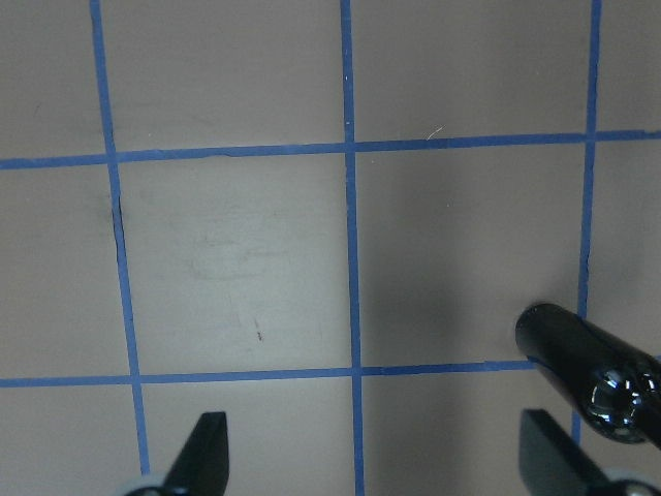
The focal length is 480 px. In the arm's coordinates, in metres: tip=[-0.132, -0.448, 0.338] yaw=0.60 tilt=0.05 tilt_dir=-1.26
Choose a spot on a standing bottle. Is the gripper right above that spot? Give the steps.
Standing bottle: at (598, 382)
Going straight down, the gripper lands at: (350, 255)
Gap right in the picture ≈ 0.182 m
Gap up in the picture ≈ -0.072 m
Picture right, in the arm's axes = (cos(yaw), sin(yaw)) = (cos(0.60), sin(0.60)) = (0.825, 0.565)
Picture up, in the arm's axes = (-sin(yaw), cos(yaw)) = (-0.565, 0.825)
Move = gap right × picture right + gap up × picture up = 0.182 × (0.825, 0.565) + (-0.072) × (-0.565, 0.825) = (0.191, 0.043) m
New position = tip + move = (-0.132, -0.448) + (0.191, 0.043) = (0.059, -0.405) m
Length of the move = √(0.191² + 0.043²) = 0.196 m
Lined up (within 0.02 m)? 0.196 ≥ 0.02, so no
